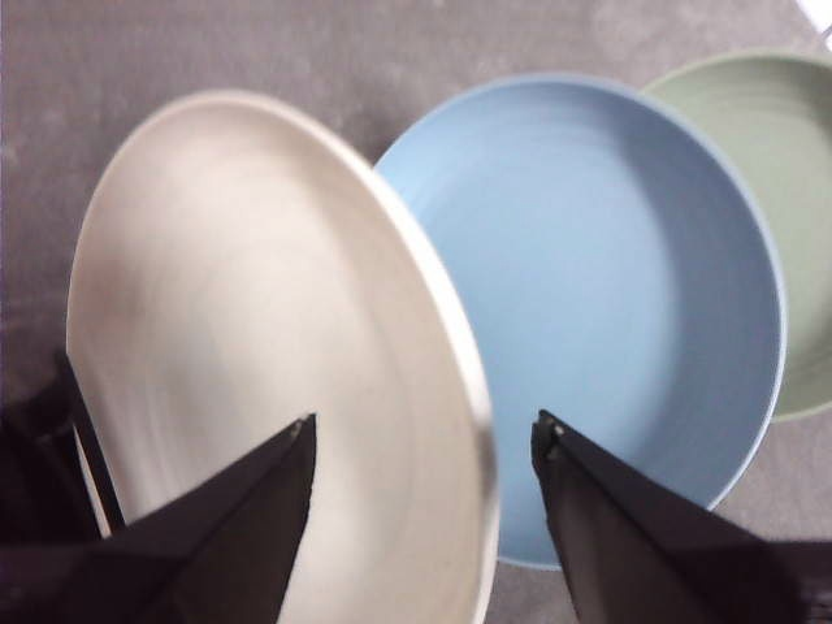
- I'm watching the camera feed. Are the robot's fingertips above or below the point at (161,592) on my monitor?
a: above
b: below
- a
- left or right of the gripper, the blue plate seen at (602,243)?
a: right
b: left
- a
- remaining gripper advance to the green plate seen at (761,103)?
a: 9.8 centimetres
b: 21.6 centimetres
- b
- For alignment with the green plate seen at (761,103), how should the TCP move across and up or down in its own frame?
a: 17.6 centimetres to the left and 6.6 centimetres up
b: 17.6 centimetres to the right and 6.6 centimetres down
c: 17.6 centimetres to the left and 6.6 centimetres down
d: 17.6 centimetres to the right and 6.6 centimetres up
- d
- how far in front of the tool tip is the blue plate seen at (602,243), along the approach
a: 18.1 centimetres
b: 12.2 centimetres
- b
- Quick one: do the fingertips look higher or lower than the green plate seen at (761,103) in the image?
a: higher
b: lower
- b
